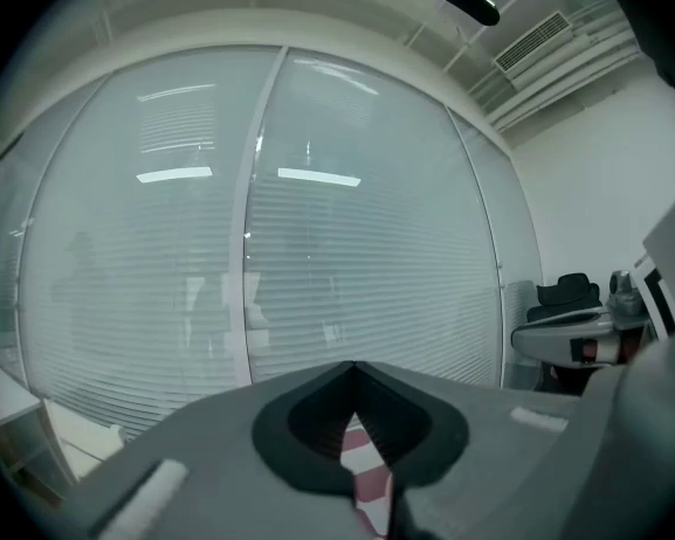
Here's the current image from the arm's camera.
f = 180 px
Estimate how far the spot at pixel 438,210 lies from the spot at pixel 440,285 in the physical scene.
Around 30.3 centimetres.

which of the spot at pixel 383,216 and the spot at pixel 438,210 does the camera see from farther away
It would be the spot at pixel 438,210.

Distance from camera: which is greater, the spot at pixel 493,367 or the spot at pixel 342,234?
It would be the spot at pixel 493,367.

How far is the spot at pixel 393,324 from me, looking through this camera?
48.8 centimetres.

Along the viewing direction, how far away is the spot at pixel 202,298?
That's 34.5 centimetres.

